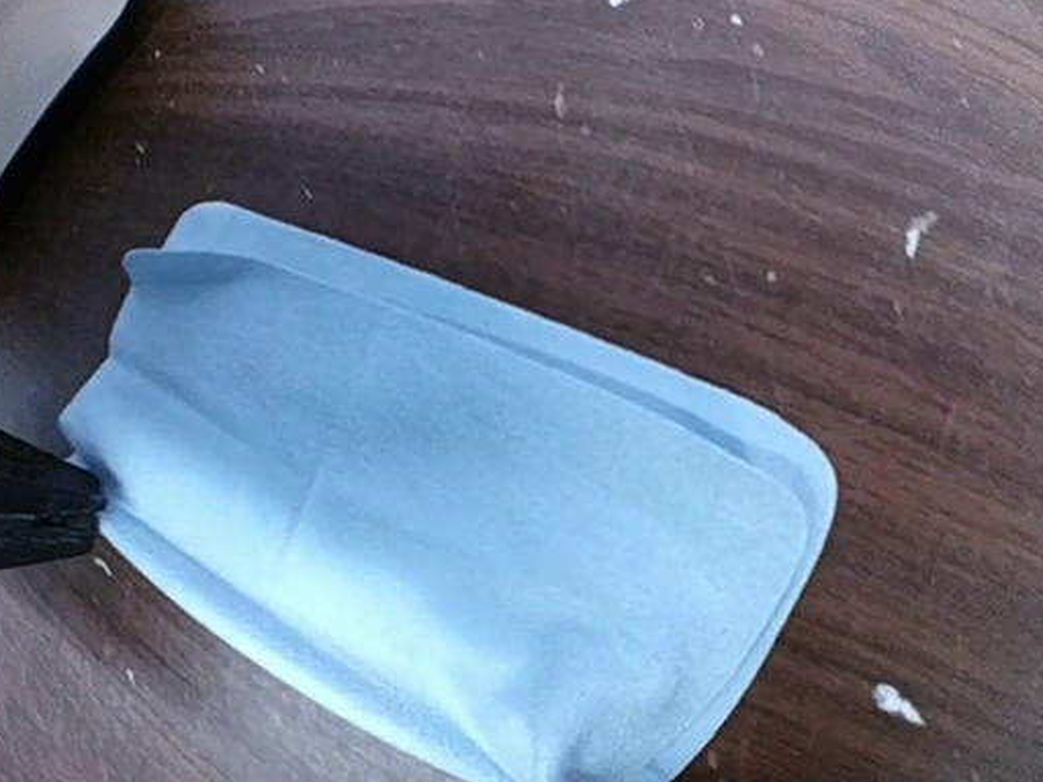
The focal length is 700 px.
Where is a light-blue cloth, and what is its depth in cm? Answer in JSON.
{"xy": [512, 541], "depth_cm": 9.9}
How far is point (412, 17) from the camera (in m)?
0.118
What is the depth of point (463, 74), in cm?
11.3
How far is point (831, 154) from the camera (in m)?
0.095
